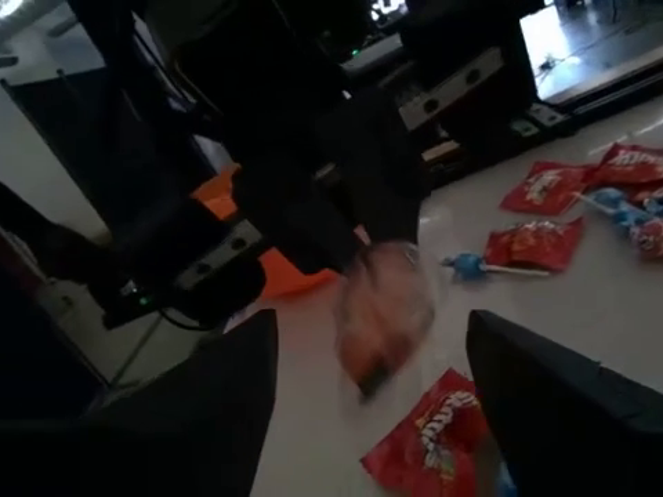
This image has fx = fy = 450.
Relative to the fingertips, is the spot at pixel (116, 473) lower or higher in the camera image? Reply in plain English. In the camera image, the spot at pixel (116, 473) appears lower than the fingertips.
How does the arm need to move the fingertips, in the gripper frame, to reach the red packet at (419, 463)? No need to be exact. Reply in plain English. Relative to the gripper's fingertips, the red packet at (419, 463) is positioned 3 cm to the right, 13 cm down and 9 cm forward.
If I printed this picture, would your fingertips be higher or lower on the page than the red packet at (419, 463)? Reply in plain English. The fingertips are higher in the picture.
